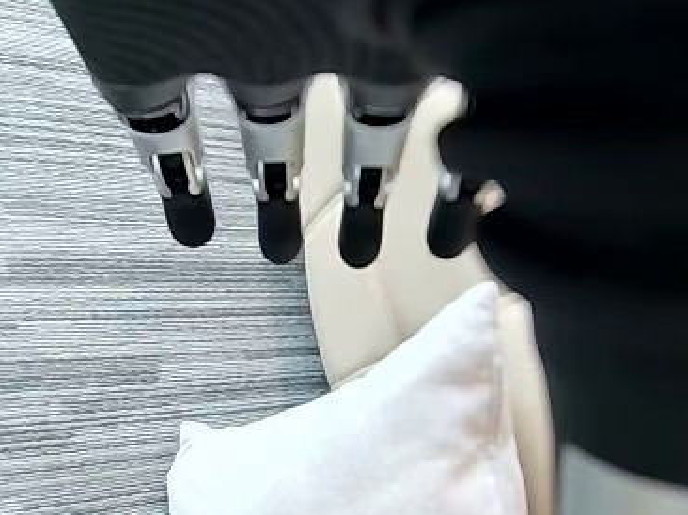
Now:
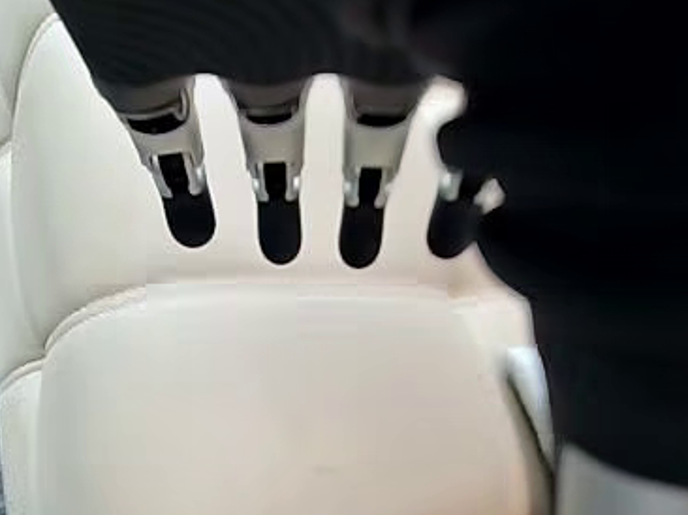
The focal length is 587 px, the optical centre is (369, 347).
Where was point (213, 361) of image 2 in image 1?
hidden
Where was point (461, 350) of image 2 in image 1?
out of view
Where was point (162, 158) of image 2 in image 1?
on the gripper
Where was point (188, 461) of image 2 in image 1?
hidden
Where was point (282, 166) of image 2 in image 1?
on the gripper
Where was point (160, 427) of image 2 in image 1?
[532, 390]
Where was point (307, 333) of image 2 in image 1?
hidden
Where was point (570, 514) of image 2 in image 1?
on the gripper
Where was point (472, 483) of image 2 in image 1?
out of view
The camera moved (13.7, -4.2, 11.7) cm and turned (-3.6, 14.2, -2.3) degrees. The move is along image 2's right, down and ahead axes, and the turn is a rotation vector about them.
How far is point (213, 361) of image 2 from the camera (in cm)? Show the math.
In image 1: hidden, so can't triangulate
Depth by eye ≈ 36.9 cm
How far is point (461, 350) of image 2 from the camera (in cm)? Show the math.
In image 1: out of view, so can't triangulate
Depth by eye ≈ 51.4 cm
